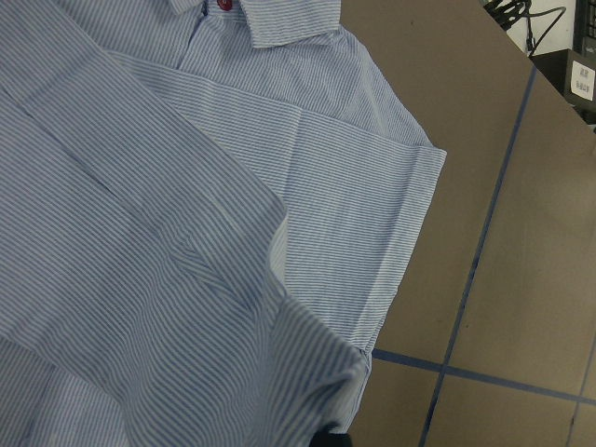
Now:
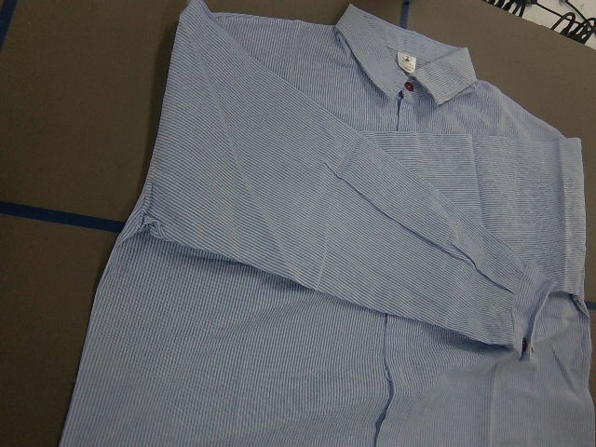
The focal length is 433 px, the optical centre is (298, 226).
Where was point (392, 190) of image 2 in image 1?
[133, 163]
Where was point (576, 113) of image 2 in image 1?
[457, 116]
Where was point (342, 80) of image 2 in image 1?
out of view
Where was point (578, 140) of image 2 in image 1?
[444, 153]
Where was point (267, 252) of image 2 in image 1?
out of view
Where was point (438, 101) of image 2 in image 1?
[265, 43]
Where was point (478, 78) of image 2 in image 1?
[343, 27]
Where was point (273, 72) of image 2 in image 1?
out of view
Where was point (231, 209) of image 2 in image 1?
out of view
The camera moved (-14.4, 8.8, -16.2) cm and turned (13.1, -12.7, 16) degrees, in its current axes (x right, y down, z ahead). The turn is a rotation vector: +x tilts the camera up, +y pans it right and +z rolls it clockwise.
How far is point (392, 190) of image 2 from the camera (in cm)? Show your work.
Same point in image 1: (133, 163)
Lens distortion: small
With the camera's turn undone = (133, 163) rotated by (-13.1, 12.7, -16) degrees = (238, 295)
Shift in x = 238 − 392 = -154 px
Pixels from centre = 238 − 298 = -60 px
Depth = (focal length × move right − pixels from centre × move ahead) ÷ shift = (433 × (-14.4) − (-60) × (-16.2)) ÷ (-154) = (-6235.2 − 972) ÷ (-154) = -7207.2 ÷ (-154) = 46.8 cm
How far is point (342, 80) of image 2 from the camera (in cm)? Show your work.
Same point in image 1: out of view, so can't triangulate
Depth ≈ 48.4 cm
